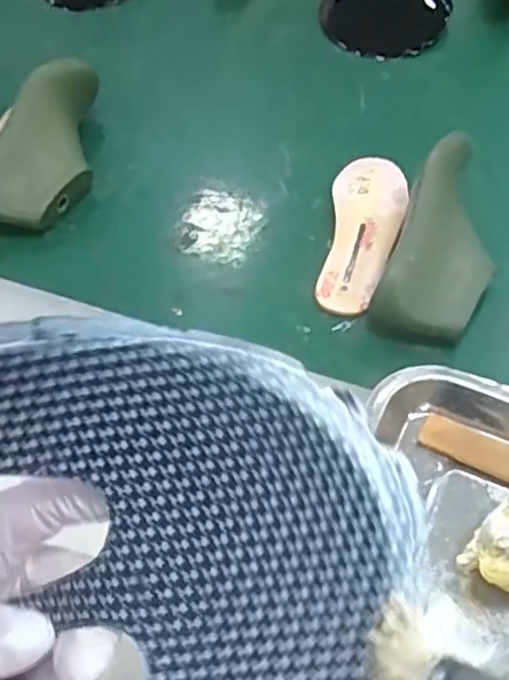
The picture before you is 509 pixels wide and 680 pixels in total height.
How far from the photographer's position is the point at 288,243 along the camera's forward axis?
1.905ft

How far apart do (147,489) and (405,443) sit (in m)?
0.227

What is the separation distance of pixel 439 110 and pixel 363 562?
576 millimetres

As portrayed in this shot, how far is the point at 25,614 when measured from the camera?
20.0 centimetres

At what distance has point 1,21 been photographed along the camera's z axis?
2.903ft

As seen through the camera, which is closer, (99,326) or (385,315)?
(99,326)

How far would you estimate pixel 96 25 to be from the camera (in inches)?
33.87

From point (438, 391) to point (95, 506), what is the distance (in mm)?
246

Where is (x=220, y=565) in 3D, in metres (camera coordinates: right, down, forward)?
(-0.010, 0.067, 0.193)

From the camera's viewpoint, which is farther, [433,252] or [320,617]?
[433,252]

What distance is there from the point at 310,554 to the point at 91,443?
74mm

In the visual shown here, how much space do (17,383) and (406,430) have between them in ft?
0.832

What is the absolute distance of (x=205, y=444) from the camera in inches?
7.86

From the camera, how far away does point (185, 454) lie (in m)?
0.200

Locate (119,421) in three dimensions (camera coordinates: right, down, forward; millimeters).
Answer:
(-41, 25, 202)

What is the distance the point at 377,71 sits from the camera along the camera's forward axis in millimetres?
714

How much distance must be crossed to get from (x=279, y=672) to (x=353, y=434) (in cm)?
7.1

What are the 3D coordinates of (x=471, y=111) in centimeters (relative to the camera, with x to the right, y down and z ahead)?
(21.2, -22.1, 66.0)

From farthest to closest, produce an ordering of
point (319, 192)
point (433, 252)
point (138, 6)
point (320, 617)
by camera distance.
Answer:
point (138, 6) → point (319, 192) → point (433, 252) → point (320, 617)

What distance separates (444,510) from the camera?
0.364 meters

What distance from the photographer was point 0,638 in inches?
7.50

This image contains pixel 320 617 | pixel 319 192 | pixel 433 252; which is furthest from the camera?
pixel 319 192

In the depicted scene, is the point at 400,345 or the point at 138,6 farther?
the point at 138,6
